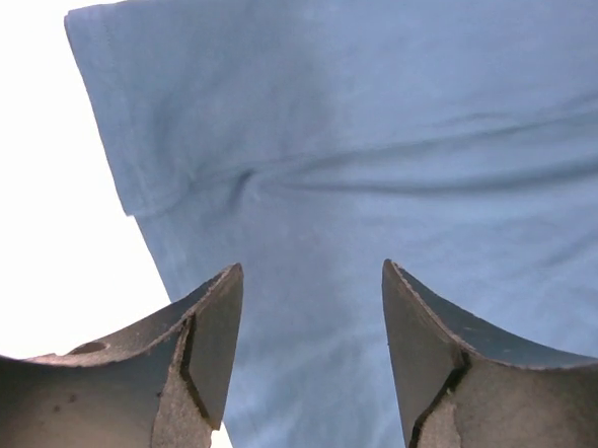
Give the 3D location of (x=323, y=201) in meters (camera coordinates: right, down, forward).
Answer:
(0.017, -0.015, 0.267)

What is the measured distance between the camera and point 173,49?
0.236m

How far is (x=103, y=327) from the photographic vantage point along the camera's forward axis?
248 millimetres

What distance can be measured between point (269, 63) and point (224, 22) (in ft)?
0.114

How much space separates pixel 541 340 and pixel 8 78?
0.415 meters

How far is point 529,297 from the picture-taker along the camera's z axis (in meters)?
0.314

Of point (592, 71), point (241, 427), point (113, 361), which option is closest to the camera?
point (113, 361)

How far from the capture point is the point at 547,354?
0.066 metres

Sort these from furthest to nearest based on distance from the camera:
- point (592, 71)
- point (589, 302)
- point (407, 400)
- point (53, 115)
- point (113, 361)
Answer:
point (589, 302) > point (592, 71) > point (53, 115) > point (407, 400) > point (113, 361)

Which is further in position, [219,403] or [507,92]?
[507,92]

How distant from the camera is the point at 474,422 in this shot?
0.062 m

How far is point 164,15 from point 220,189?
0.106 m

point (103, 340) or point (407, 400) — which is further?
point (407, 400)

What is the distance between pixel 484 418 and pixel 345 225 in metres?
0.216

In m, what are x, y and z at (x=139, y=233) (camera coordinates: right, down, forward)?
(-0.097, 0.006, 0.246)

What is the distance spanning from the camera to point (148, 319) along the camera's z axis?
0.304 ft

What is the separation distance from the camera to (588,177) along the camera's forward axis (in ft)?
1.026

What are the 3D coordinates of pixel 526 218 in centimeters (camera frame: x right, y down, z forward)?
(17.9, -0.4, 30.4)

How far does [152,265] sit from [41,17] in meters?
0.150

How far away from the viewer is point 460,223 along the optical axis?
11.50 inches

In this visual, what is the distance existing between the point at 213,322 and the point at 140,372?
0.042 meters

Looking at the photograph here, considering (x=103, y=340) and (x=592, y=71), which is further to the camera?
(x=592, y=71)

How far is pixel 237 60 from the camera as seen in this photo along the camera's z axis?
0.245 meters
